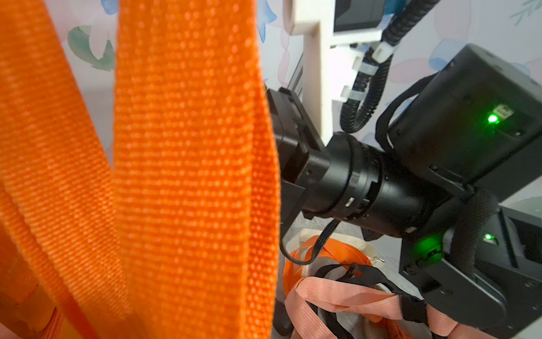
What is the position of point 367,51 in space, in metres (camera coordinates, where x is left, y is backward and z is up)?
(-0.052, -0.171, 0.062)

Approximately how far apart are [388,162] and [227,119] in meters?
0.166

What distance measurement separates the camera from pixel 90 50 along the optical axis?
12.53 inches

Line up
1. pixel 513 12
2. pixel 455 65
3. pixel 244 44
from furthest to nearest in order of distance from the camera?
1. pixel 513 12
2. pixel 455 65
3. pixel 244 44

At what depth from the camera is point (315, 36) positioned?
15.2 centimetres

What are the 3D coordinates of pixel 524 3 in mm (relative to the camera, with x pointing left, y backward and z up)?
(-374, -503, 233)

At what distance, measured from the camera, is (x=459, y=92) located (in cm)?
16.2

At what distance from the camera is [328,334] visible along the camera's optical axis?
15.83 inches

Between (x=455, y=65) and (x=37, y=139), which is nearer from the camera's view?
(x=37, y=139)

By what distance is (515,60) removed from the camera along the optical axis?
0.526m

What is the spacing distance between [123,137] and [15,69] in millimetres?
33

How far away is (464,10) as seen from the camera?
21.46 inches

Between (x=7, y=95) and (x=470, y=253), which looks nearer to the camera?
(x=7, y=95)

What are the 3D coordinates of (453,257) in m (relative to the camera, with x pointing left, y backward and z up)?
(-0.108, -0.188, -0.051)

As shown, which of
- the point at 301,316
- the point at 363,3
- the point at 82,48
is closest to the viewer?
the point at 363,3

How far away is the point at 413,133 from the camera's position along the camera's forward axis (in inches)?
7.16

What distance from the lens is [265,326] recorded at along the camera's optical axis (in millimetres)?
65

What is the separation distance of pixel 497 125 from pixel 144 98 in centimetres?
16.9

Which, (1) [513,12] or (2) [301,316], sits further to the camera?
(1) [513,12]

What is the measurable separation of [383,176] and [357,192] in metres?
0.020

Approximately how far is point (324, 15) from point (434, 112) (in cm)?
8.0

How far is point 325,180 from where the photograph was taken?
176mm
